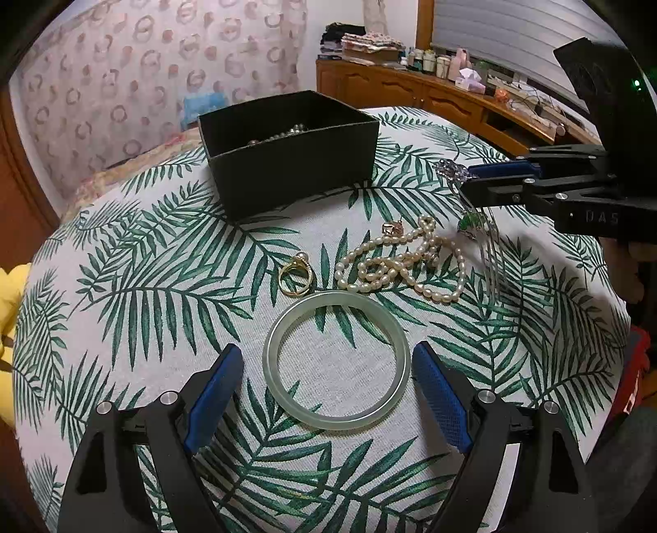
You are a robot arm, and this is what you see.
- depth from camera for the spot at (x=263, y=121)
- 0.228 m
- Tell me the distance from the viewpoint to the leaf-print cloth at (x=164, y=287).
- 0.143 m
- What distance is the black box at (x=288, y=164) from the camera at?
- 0.159 m
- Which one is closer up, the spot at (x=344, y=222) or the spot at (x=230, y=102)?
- the spot at (x=344, y=222)
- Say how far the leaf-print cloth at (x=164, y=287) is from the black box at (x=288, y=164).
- 0.118 m
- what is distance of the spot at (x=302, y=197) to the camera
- 0.189 m
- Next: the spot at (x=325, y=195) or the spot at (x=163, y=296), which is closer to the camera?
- the spot at (x=163, y=296)
